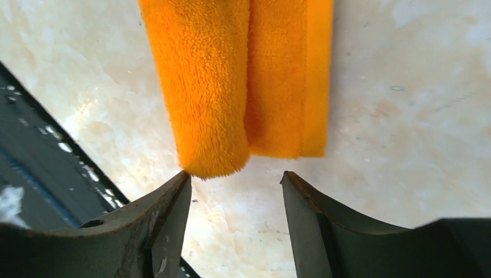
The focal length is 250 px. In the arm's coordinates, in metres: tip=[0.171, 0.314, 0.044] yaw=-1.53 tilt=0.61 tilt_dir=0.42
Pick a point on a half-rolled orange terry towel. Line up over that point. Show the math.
Half-rolled orange terry towel: at (241, 50)
Going straight down, the gripper lands at: (252, 153)
Error right in the image ≈ 0.001 m
Error up in the image ≈ 0.070 m
Image right, in the arm's axes = (cos(yaw), sin(yaw)) = (cos(-1.53), sin(-1.53)) = (0.041, -0.999)
Image up, in the arm's axes = (-sin(yaw), cos(yaw)) = (0.999, 0.041)
Move = error right × image right + error up × image up = 0.001 × (0.041, -0.999) + 0.070 × (0.999, 0.041) = (0.070, 0.002) m
New position = tip + move = (0.171, 0.314) + (0.070, 0.002) = (0.241, 0.316) m
Distance to move = √(0.070² + 0.002²) = 0.070 m
Lined up before the move (within 0.02 m)? 0.070 ≥ 0.02, so no
